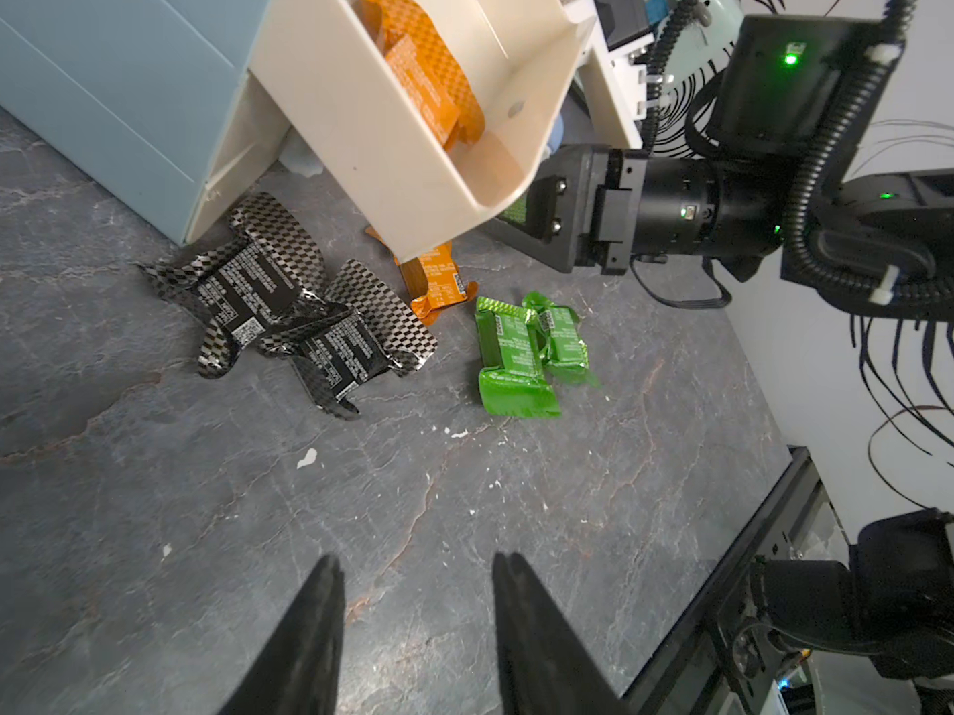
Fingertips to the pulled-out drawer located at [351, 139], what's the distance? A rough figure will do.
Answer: roughly 11 cm
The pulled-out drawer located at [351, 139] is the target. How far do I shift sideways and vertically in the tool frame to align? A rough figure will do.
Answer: 2 cm to the left; 7 cm up
